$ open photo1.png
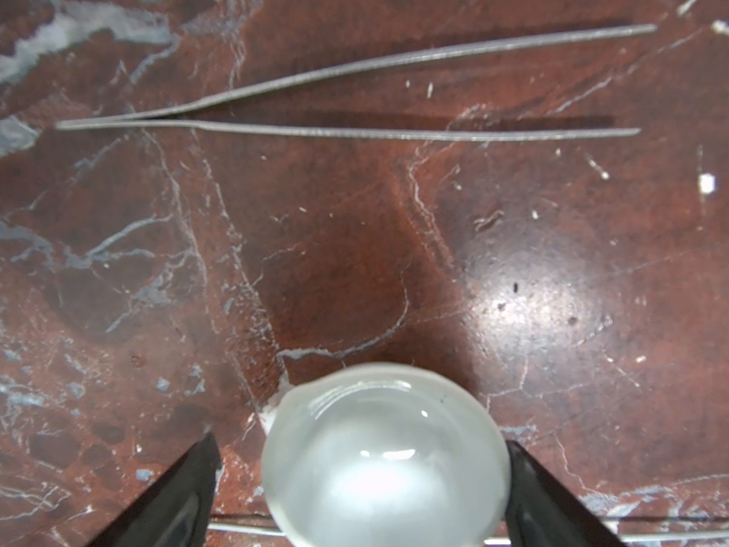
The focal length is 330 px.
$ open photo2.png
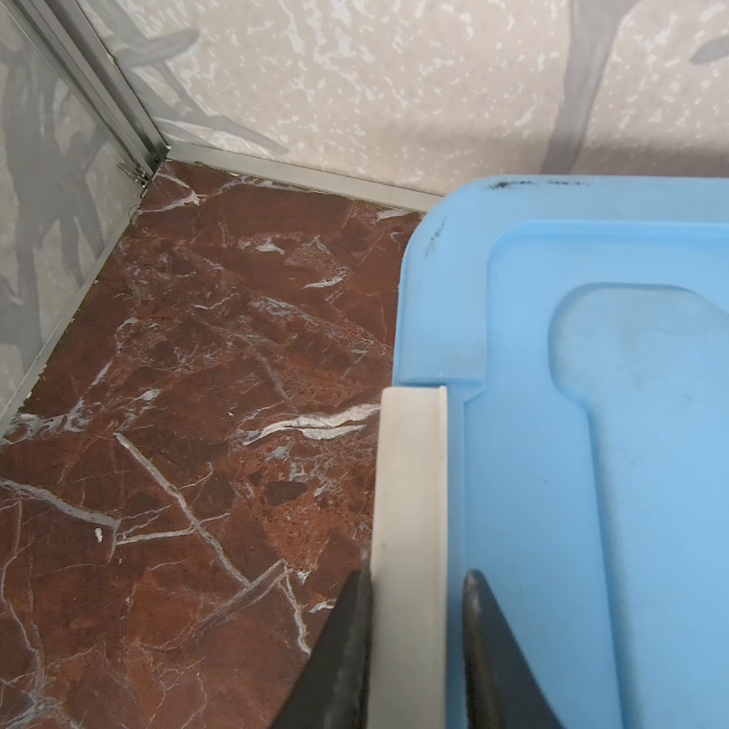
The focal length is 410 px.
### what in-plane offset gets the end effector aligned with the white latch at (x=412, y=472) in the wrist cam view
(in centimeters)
left: 0.1 cm; up: 1.7 cm

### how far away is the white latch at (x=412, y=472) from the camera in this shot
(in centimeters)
about 10.4 cm

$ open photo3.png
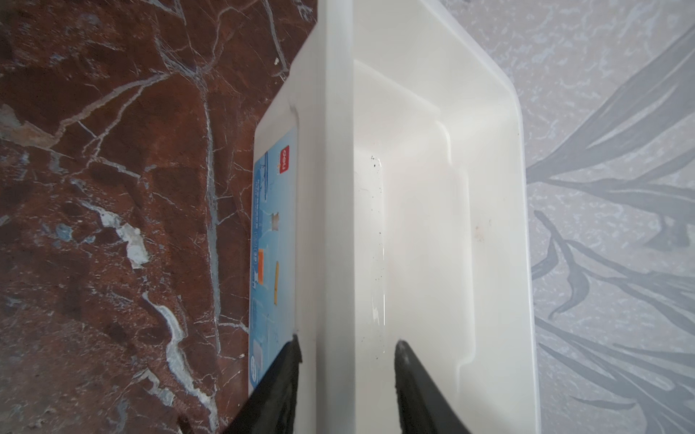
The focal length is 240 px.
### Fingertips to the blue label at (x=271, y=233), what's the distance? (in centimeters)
about 11.1 cm

